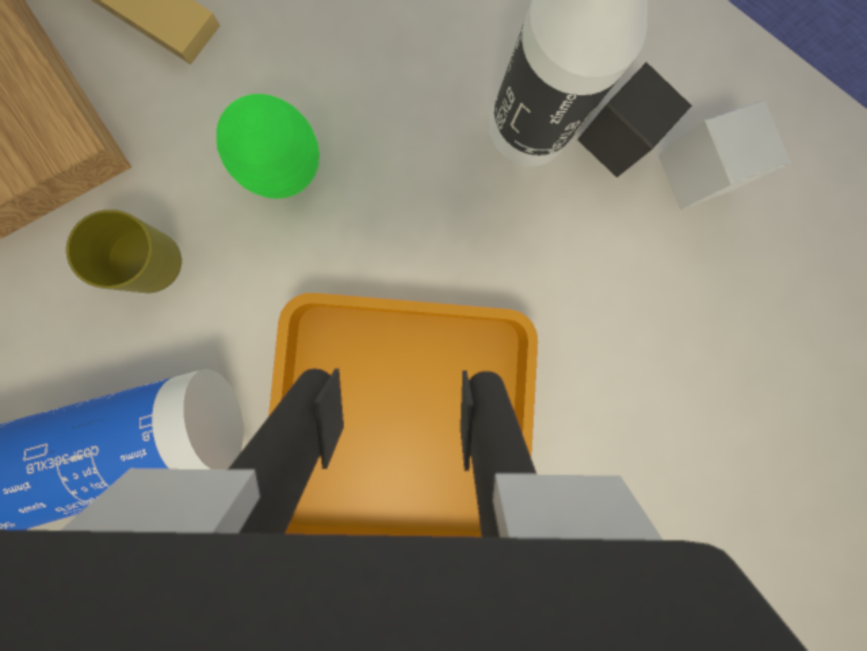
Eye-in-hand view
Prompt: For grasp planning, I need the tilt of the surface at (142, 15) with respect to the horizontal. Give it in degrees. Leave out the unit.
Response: 0

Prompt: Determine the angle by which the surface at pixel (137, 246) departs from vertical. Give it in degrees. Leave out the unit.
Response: 90

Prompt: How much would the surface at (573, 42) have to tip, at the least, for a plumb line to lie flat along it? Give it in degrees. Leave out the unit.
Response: 33

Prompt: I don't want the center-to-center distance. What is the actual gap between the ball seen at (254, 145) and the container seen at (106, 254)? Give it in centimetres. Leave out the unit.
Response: 6

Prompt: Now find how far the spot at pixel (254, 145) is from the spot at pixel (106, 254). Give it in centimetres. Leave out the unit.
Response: 13

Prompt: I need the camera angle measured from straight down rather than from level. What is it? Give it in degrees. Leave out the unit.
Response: 5

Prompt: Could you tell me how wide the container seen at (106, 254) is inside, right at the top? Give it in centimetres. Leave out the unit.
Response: 4

